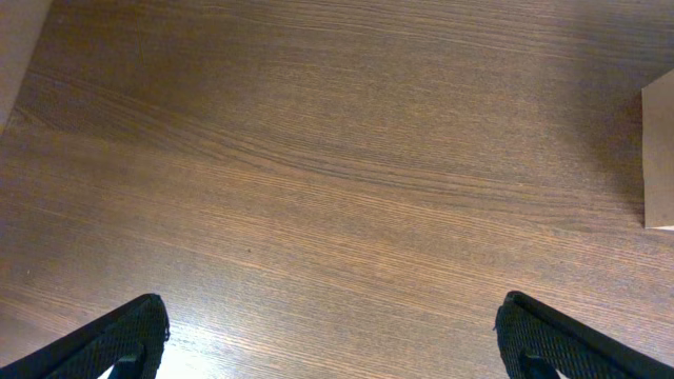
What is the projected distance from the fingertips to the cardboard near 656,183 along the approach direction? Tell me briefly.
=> Estimated 19.6 cm.
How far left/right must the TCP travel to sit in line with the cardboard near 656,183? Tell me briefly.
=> Close to 27.7 cm right.
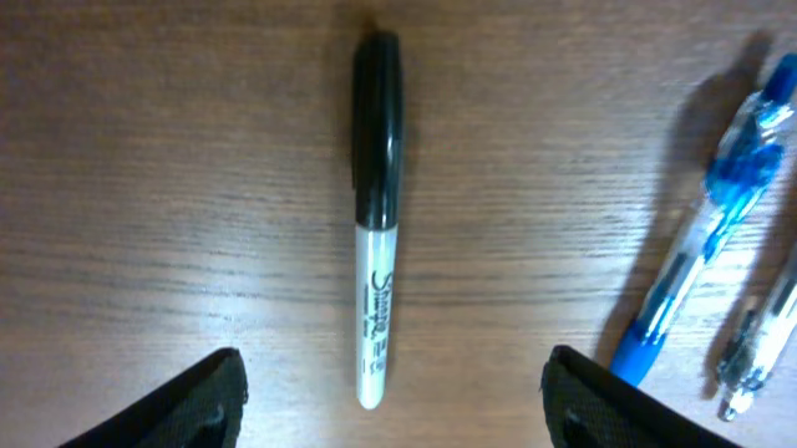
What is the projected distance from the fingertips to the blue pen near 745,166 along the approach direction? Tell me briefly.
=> Estimated 3.0 cm.
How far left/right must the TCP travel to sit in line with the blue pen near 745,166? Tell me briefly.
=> Close to 9.1 cm right.
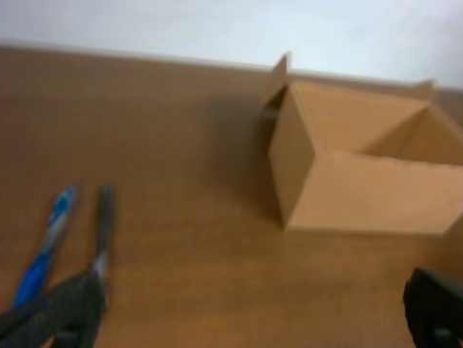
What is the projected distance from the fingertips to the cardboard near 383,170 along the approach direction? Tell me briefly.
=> Estimated 18.4 cm.
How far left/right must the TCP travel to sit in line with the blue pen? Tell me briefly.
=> Close to 16.1 cm left.
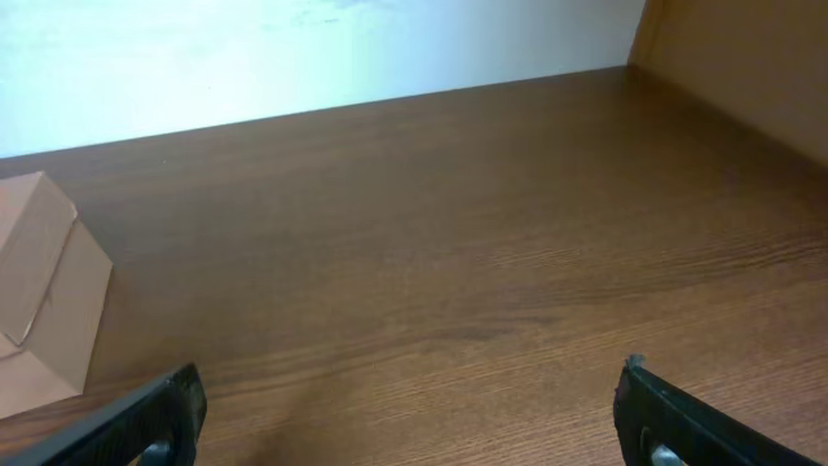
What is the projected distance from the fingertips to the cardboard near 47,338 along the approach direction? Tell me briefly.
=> Estimated 13.9 cm.
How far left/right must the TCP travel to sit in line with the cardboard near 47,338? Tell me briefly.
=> Close to 23.2 cm left.
